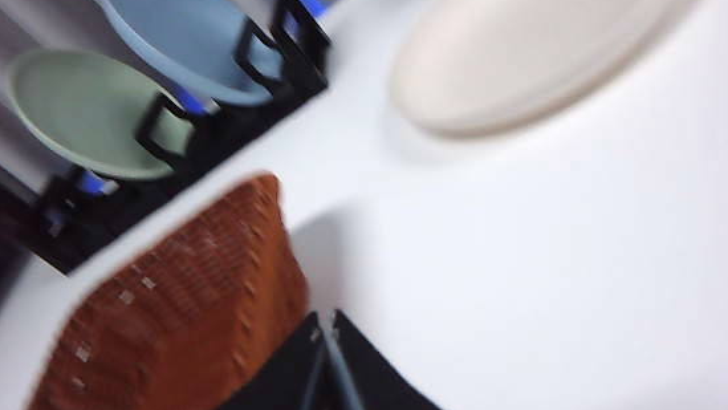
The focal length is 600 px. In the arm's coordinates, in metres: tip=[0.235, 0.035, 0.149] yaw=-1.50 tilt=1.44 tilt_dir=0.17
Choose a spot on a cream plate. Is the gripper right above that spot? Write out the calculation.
Cream plate: pixel (541, 15)
Where the gripper would land: below the image
Gap right in the image: about 0.114 m
Gap up in the image: about 0.331 m
Image right, in the arm's axes = (cos(yaw), sin(yaw)) = (cos(-1.50), sin(-1.50)) = (0.071, -0.997)
Image up, in the arm's axes = (-sin(yaw), cos(yaw)) = (0.997, 0.071)
Move = gap right * image right + gap up * image up = 0.114 * (0.071, -0.997) + 0.331 * (0.997, 0.071) = (0.338, -0.090) m
New position = tip + move = (0.235, 0.035) + (0.338, -0.090) = (0.573, -0.055) m
Length of the move = sqrt(0.338^2 + (-0.090)^2) = 0.350 m
Lined up (within 0.02 m)? 0.350 >= 0.02, so no
